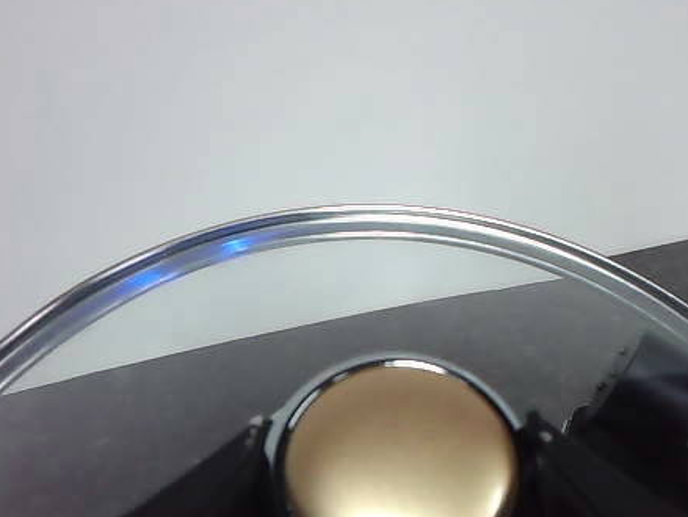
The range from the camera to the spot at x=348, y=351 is 86.9 cm.
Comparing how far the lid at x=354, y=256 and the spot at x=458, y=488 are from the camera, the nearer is the spot at x=458, y=488.
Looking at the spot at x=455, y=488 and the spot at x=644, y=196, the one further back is the spot at x=644, y=196.
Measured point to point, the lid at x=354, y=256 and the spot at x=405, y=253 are 6.7 cm apart.
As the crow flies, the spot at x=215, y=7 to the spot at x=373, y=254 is 34.4 cm.
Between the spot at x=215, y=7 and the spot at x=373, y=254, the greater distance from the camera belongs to the spot at x=373, y=254.
